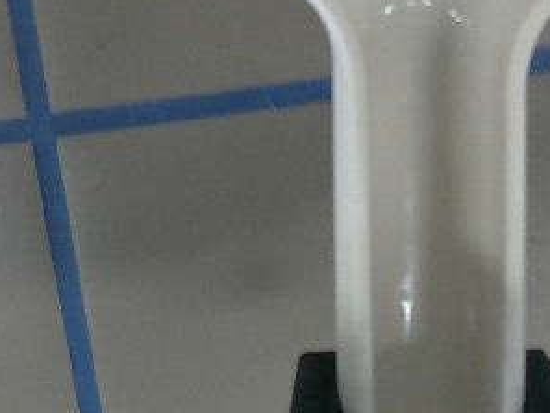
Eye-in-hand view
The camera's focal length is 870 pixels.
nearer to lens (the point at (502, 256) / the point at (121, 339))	the point at (502, 256)
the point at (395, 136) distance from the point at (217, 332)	234 mm
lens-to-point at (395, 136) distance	146 mm
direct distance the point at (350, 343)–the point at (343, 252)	15 mm
